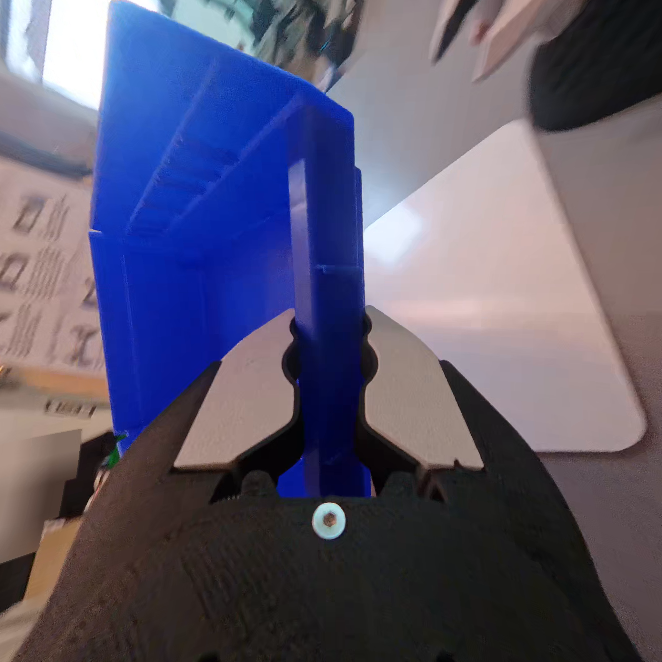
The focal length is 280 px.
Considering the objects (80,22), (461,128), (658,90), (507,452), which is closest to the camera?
(507,452)

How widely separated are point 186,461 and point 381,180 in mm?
471

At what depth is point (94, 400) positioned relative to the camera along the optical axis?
2.42 metres

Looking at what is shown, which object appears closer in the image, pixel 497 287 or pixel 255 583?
pixel 255 583

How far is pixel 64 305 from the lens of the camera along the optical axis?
0.42 m

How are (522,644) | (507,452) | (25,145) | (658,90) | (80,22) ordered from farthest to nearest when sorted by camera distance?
(80,22) → (25,145) → (658,90) → (507,452) → (522,644)

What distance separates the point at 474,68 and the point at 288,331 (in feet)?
1.48

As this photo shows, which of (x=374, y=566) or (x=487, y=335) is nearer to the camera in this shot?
(x=374, y=566)

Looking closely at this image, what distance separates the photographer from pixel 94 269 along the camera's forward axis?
0.27 m

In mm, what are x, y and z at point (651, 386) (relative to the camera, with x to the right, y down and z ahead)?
(212, 37, 184)

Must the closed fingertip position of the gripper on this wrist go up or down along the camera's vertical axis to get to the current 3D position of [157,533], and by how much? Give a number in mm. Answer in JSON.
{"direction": "down", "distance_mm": 46}

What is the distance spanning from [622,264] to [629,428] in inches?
4.62

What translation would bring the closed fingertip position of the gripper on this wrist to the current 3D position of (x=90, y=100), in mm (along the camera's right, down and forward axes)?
(-595, -562, 544)

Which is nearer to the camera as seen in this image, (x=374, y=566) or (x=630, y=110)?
(x=374, y=566)

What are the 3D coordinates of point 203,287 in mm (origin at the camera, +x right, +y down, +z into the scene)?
(-150, -52, 327)

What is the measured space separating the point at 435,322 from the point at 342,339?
0.23 m

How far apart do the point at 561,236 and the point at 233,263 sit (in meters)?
0.29

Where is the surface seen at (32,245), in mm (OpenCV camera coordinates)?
(-438, -126, 408)

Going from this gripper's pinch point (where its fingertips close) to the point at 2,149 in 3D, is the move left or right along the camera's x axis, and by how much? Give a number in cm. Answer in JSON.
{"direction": "left", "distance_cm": 50.4}

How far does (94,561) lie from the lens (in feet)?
0.16

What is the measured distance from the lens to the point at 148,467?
0.06 metres

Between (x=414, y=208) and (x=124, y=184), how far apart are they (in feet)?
1.05

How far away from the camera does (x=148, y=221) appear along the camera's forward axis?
0.774 ft

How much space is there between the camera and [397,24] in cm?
49.3

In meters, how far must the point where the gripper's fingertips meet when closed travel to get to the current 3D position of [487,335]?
0.20

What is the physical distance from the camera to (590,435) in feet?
0.66

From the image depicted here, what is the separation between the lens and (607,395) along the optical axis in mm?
198
